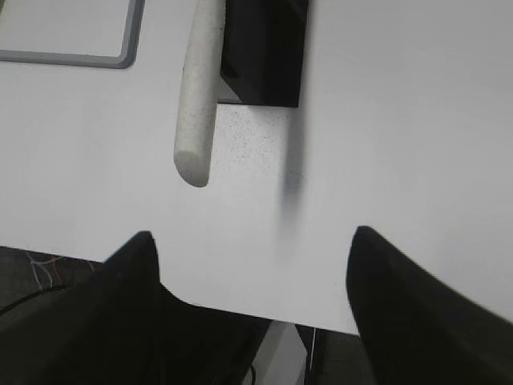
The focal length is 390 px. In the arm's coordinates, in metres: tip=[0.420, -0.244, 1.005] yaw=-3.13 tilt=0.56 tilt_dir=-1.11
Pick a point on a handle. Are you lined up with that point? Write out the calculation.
Handle: at (200, 78)
Going straight down, the gripper lands at: (316, 224)
Gap right in the image ~ -0.047 m
Gap up in the image ~ 0.085 m
Image right, in the arm's axes = (cos(yaw), sin(yaw)) = (cos(-3.13), sin(-3.13)) = (-1.000, -0.012)
Image up, in the arm's axes = (-sin(yaw), cos(yaw)) = (0.012, -1.000)
Move = gap right * image right + gap up * image up = -0.047 * (-1.000, -0.012) + 0.085 * (0.012, -1.000) = (0.048, -0.084) m
Target = tip + move = (0.420, -0.244) + (0.048, -0.084) = (0.468, -0.328) m
Length of the move = sqrt(0.048**2 + (-0.084)**2) = 0.097 m
Lined up (within 0.02 m)? 0.097 >= 0.02, so no
